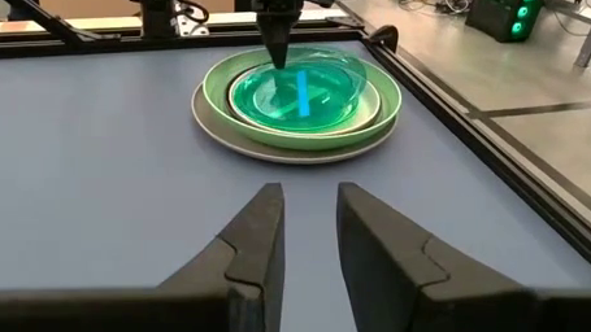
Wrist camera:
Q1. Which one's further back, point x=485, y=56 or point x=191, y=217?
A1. Point x=485, y=56 is the farther one.

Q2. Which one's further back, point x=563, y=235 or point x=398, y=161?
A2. Point x=398, y=161 is the farther one.

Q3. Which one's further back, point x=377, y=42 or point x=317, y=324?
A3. Point x=377, y=42 is the farther one.

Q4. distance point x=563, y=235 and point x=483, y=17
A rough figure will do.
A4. They're about 385 cm apart.

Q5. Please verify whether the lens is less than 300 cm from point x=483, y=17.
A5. no

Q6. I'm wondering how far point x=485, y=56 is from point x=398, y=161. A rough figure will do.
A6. My estimate is 323 cm.

